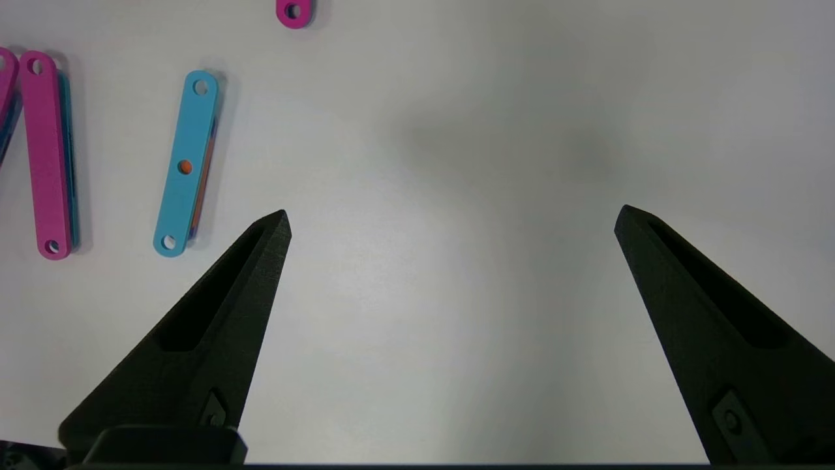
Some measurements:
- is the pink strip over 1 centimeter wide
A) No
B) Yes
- B) Yes
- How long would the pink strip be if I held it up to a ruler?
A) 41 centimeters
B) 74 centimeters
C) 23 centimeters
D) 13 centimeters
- D) 13 centimeters
